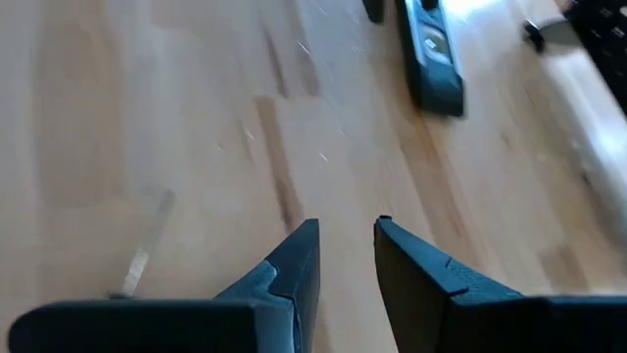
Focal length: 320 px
Camera distance of point (x=349, y=259)?
158 mm
Tell me the distance from the viewpoint to point (x=417, y=89).
213 mm
Give the 3D distance separating point (x=473, y=141) and point (x=273, y=138).
154 mm
Do you think point (x=197, y=245) or point (x=477, y=135) is closer to the camera?
point (x=197, y=245)
